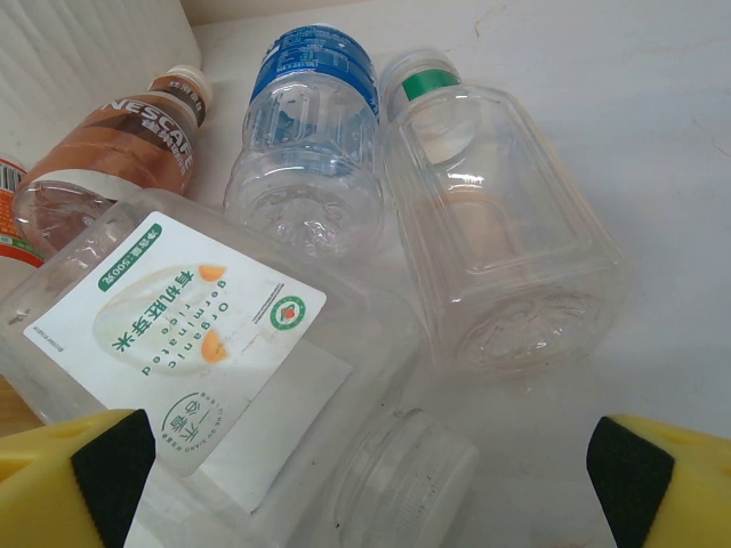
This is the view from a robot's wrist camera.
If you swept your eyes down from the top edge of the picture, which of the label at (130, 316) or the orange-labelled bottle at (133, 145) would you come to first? the orange-labelled bottle
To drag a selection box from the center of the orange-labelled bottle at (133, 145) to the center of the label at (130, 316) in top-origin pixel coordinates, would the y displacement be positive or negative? positive
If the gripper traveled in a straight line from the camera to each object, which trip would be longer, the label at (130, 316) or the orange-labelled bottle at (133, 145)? the orange-labelled bottle
